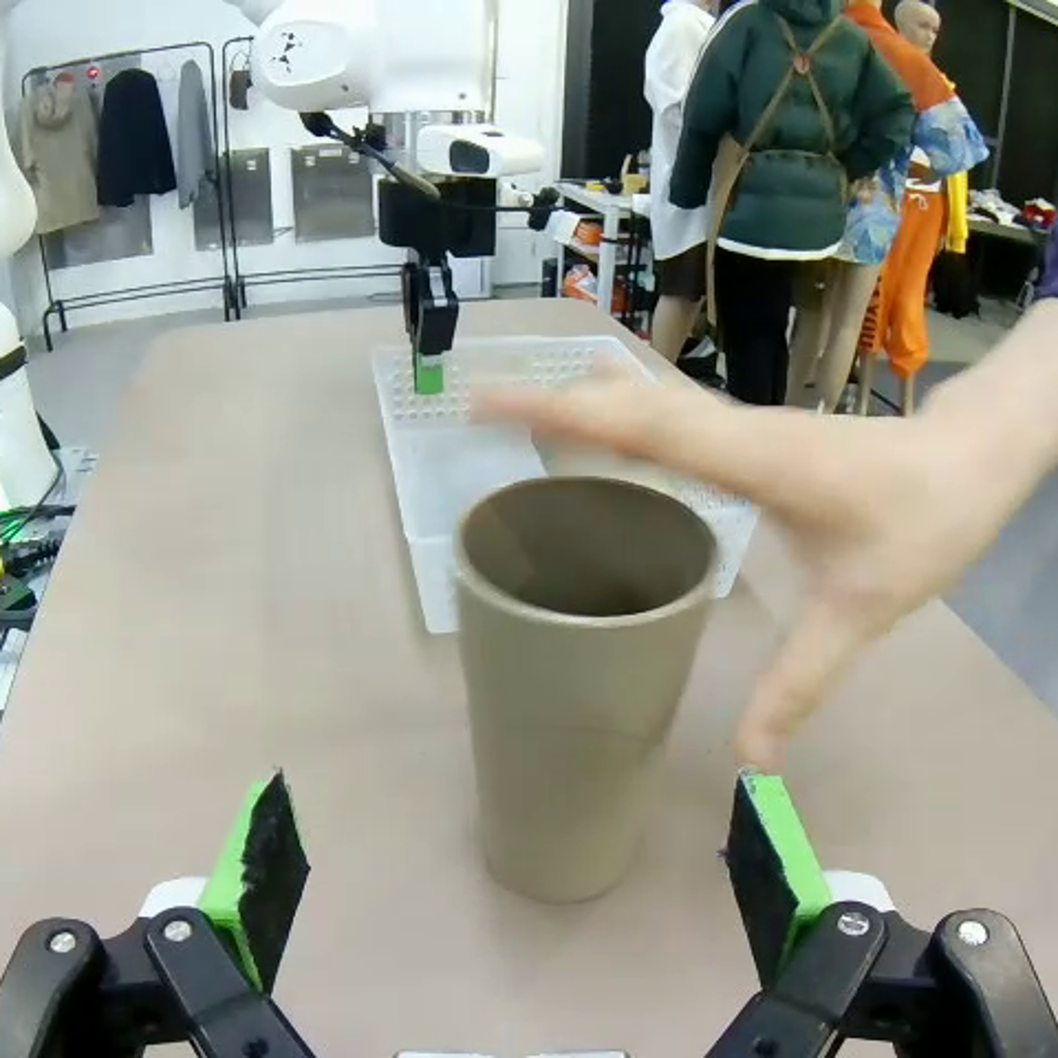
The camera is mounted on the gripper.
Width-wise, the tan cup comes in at 2.8 inches.
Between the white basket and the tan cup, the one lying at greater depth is the white basket.
